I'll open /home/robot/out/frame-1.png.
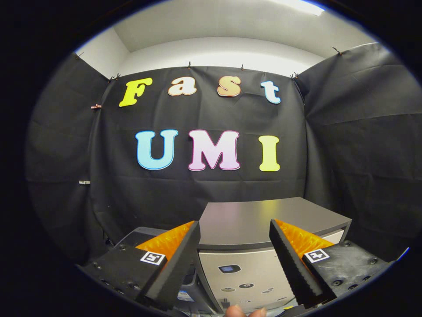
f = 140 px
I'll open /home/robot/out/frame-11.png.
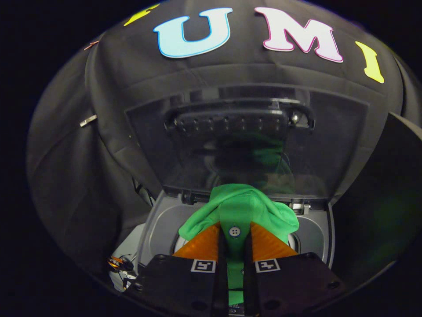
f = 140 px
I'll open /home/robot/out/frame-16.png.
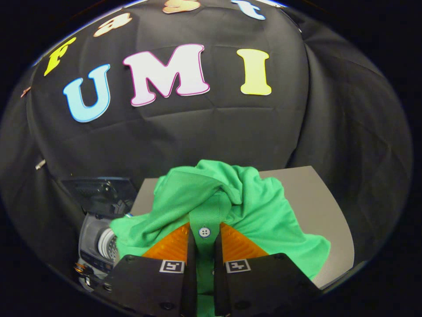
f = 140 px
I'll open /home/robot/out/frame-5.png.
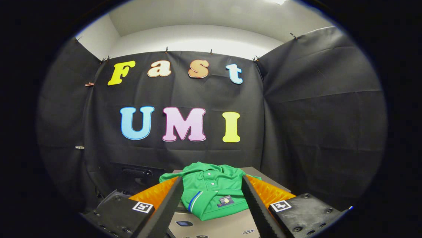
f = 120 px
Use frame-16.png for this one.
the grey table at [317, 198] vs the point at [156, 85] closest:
The grey table at [317, 198].
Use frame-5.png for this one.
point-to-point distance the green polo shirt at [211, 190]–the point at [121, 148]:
92 centimeters.
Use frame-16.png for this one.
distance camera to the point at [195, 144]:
73 centimeters.
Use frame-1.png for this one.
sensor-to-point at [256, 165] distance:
98 centimeters.
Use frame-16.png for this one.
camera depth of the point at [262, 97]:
62 centimeters.
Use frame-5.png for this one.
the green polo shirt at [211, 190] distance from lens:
28 centimeters.
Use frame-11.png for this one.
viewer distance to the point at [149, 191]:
102 centimeters.
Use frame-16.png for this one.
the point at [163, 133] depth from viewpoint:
66 centimeters.
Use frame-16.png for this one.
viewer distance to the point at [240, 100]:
63 centimeters.
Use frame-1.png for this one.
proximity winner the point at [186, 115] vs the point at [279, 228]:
The point at [279, 228].
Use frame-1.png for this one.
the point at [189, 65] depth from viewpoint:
107 centimeters.
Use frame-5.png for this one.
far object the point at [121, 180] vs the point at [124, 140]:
The point at [124, 140].
